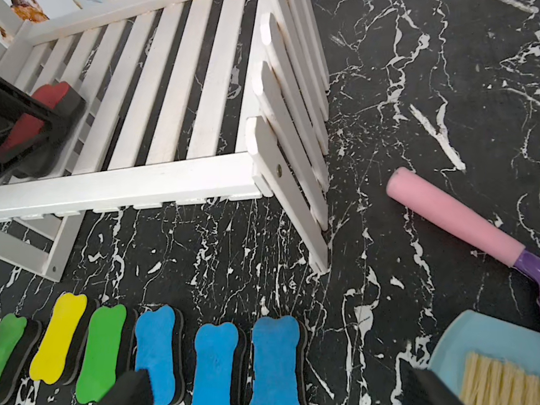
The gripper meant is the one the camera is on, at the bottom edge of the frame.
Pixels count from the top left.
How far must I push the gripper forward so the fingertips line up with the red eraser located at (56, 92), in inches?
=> About 9.1in along the axis.
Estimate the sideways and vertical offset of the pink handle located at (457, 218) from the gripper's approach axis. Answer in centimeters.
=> Shift 12.5cm right and 6.0cm down.
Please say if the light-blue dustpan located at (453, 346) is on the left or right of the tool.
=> Easy: right.
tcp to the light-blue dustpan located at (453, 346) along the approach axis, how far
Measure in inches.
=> Still 4.5in.
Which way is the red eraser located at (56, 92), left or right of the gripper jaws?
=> I'd say left.
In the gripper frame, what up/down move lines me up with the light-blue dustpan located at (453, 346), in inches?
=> It's 4.6in down in the gripper's frame.
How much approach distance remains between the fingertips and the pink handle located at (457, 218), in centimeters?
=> Around 17.2cm forward.
